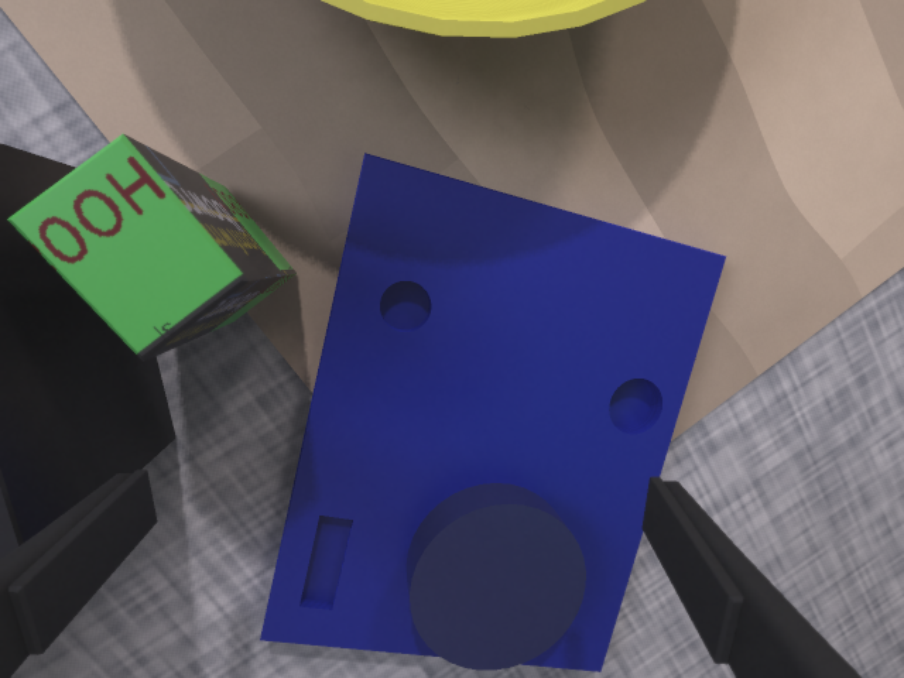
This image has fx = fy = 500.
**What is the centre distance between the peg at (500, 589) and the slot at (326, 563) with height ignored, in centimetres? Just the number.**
5.2

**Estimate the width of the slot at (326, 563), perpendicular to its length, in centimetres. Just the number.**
1.0

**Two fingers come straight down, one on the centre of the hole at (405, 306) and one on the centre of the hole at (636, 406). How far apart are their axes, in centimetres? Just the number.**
8.2

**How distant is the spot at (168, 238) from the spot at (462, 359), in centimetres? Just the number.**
8.7

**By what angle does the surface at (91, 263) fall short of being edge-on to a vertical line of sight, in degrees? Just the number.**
90

